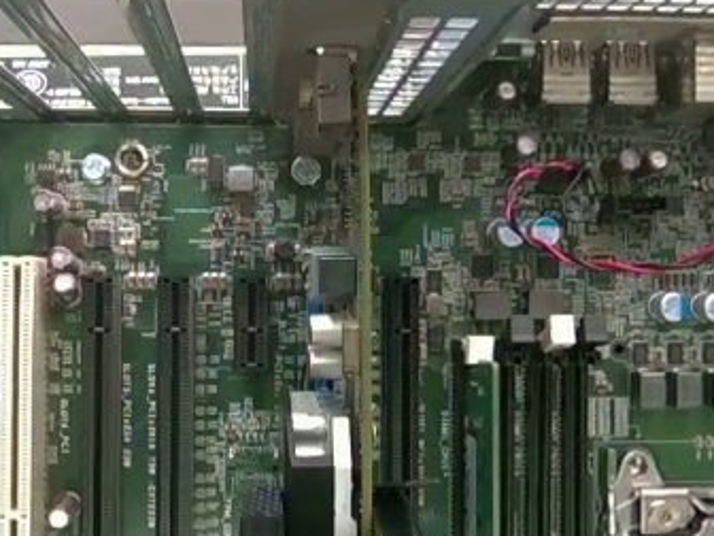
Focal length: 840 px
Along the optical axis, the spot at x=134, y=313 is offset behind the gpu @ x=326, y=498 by 89 mm.
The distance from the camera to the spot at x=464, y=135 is 238 mm.
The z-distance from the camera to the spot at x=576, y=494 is 238 mm.
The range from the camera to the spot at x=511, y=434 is 237 mm.
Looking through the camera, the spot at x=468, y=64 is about 173 mm away.
